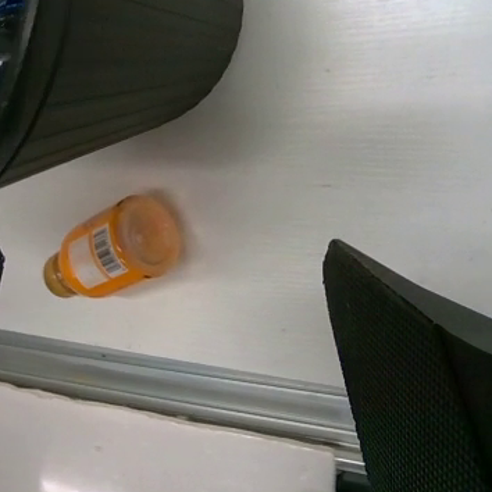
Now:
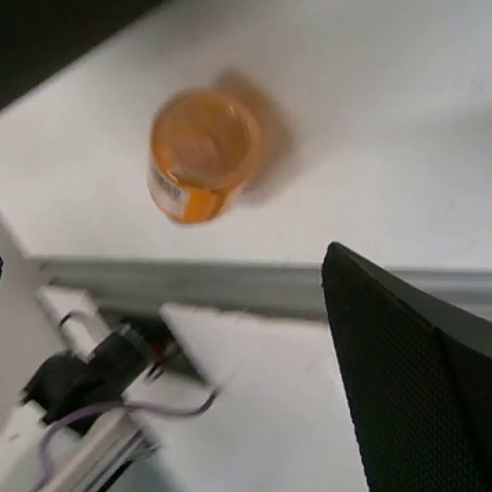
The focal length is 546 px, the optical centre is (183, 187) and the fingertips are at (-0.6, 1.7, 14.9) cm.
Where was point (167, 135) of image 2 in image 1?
[123, 221]
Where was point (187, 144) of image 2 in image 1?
[133, 232]
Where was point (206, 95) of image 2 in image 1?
[154, 202]
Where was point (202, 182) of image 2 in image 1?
[138, 264]
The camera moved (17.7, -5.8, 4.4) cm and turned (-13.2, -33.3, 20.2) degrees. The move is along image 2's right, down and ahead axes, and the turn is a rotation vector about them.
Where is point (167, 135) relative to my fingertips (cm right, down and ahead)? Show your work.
In image 1: (123, 221)
Lens distortion: small
Corrected for the turn = (123, 221) rotated by (13.2, 33.3, -20.2) degrees = (450, 49)
Shift in x = 450 - 167 = 283 px
Pixels from centre = 450 - 183 = 267 px
Depth = (focal length * move right - pixels from centre * move ahead) / shift = (546 * 17.7 - 267 * 4.4) / 283 = (9664.2 - 1174.8) / 283 = 8489.4 / 283 = 30.0 cm
Right of the camera = (x - centre x) * depth / focal length = (167 - 183) * 30.0 / 546 = -0.9 cm
Down from the camera = (y - centre y) * depth / focal length = (135 - 187) * 30.0 / 546 = -2.9 cm
Offset = (right, down, depth) - fingertips = (-0.9, -2.9, 30.0) - (-0.6, 1.7, 14.9) = (-0.3, -4.6, 15.1) cm
Between the fingers? no
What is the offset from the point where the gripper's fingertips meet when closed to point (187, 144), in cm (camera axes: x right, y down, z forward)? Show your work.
In image 1: (133, 232)
Lens distortion: small
Corrected for the turn = (133, 232) rotated by (13.2, 33.3, -20.2) degrees = (467, 56)
Shift in x = 467 - 187 = 280 px
Pixels from centre = 467 - 183 = 284 px
Depth = (focal length * move right - pixels from centre * move ahead) / shift = (546 * 17.7 - 284 * 4.4) / 280 = (9664.2 - 1249.6) / 280 = 8414.6 / 280 = 30.1 cm
Right of the camera = (x - centre x) * depth / focal length = (187 - 183) * 30.1 / 546 = 0.2 cm
Down from the camera = (y - centre y) * depth / focal length = (144 - 187) * 30.1 / 546 = -2.4 cm
Offset = (right, down, depth) - fingertips = (0.2, -2.4, 30.1) - (-0.6, 1.7, 14.9) = (0.8, -4.1, 15.2) cm
Between the fingers? no
